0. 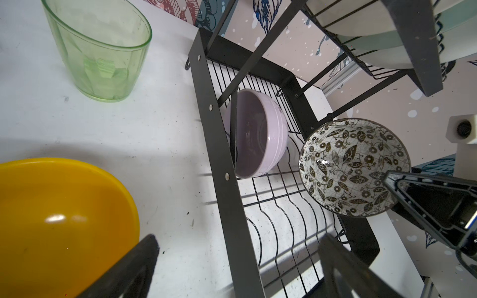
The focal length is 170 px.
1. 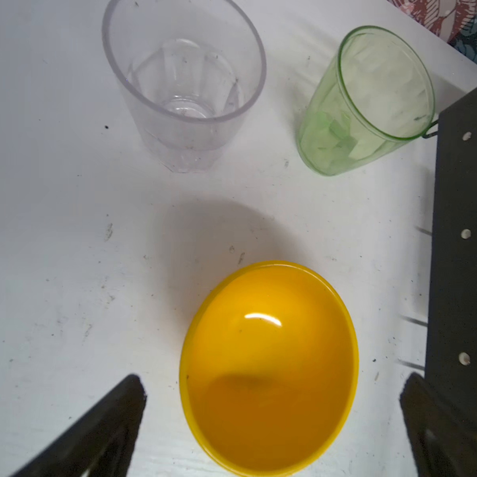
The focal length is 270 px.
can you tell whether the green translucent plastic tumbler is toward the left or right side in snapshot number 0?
left
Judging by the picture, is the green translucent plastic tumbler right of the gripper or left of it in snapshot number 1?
right
